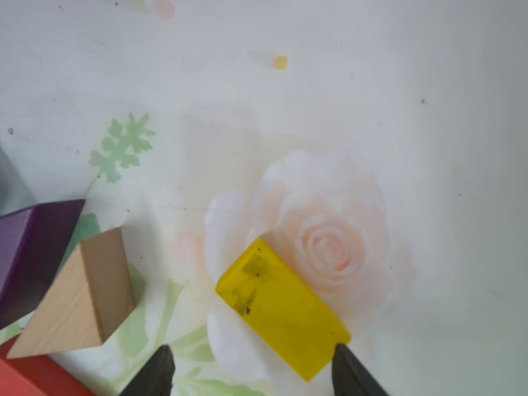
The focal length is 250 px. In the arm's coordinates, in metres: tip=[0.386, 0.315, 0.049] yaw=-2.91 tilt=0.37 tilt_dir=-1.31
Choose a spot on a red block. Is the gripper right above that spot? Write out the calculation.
Red block: pixel (25, 391)
Spot straight below the gripper: (253, 323)
Gap right in the picture ≈ -0.110 m
Gap up in the picture ≈ -0.034 m
Picture right, in the arm's axes = (cos(yaw), sin(yaw)) = (cos(-2.91), sin(-2.91)) = (-0.973, -0.230)
Picture up, in the arm's axes = (-sin(yaw), cos(yaw)) = (0.230, -0.973)
Move = gap right · picture right + gap up · picture up = -0.110 · (-0.973, -0.230) + (-0.034) · (0.230, -0.973) = (0.099, 0.058) m
Goal = tip + move = (0.386, 0.315) + (0.099, 0.058) = (0.485, 0.373) m
Length of the move = √(0.099² + 0.058²) = 0.115 m
Lined up (within 0.02 m)? 0.115 ≥ 0.02, so no
